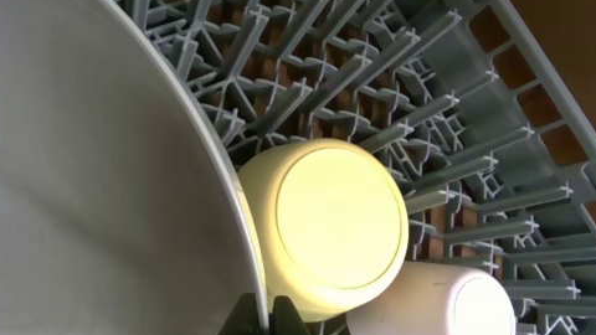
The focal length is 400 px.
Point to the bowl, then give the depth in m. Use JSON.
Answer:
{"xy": [329, 231], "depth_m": 0.229}

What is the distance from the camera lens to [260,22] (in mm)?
287

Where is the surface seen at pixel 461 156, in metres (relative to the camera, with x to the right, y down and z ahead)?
(0.149, -0.010, 0.384)

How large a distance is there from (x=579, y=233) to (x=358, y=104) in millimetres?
234

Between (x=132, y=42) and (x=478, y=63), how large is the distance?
0.363 metres

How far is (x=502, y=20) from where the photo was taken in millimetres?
355

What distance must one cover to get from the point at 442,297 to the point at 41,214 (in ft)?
0.672

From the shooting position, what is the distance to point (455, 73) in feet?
1.319

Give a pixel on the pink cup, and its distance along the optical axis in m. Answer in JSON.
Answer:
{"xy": [447, 319], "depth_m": 0.226}

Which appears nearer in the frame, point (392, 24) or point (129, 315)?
point (129, 315)

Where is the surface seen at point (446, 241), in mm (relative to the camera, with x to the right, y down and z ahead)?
(129, 65, 364)

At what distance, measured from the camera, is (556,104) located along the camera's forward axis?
350mm

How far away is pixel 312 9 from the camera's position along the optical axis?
11.48 inches

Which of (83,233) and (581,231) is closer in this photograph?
(83,233)

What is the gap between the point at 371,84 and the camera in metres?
0.388

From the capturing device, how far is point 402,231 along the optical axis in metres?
0.250

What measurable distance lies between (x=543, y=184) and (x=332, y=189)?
0.822ft

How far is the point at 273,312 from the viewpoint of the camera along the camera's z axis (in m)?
0.082

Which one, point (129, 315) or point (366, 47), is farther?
point (366, 47)
